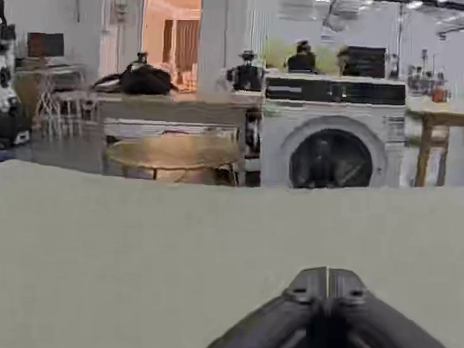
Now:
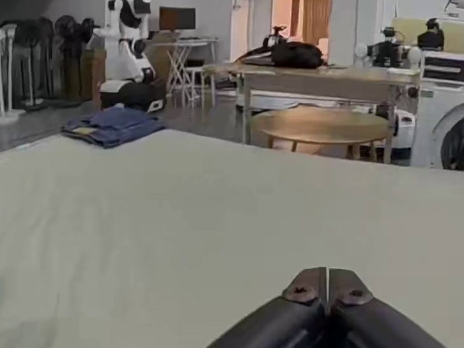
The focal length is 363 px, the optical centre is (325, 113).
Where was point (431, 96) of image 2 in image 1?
[274, 116]
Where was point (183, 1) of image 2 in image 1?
[51, 26]
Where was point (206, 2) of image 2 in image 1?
[74, 27]
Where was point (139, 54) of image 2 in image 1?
[4, 83]
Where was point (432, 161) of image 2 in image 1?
[281, 181]
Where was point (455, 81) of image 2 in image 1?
[297, 100]
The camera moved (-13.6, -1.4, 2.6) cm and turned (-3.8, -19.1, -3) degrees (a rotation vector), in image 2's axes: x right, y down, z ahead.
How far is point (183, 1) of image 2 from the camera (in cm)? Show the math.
In image 1: (51, 26)
Lens distortion: too large to triangulate
Depth ~ 575.0 cm
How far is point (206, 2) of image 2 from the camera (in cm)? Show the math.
In image 1: (74, 27)
Lens distortion: too large to triangulate
Depth ~ 608.2 cm
